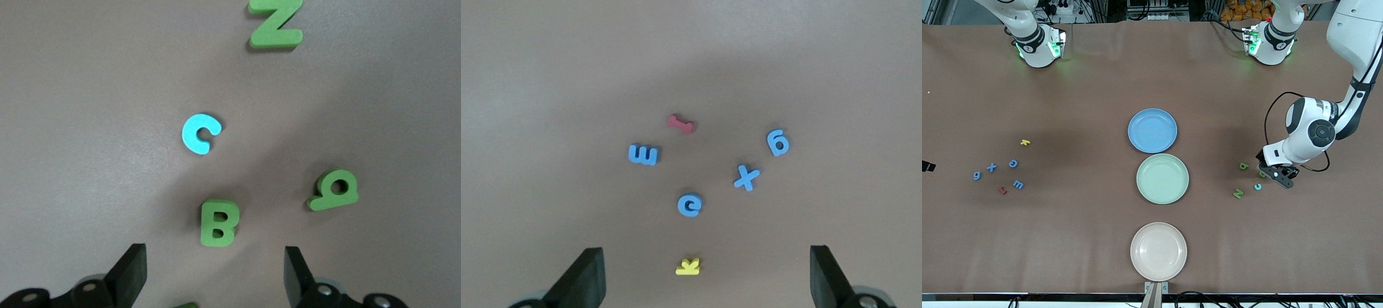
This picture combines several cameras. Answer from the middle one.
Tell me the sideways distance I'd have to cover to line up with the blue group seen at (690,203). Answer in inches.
1.6 to the left
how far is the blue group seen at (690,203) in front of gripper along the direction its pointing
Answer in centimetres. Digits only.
30.1
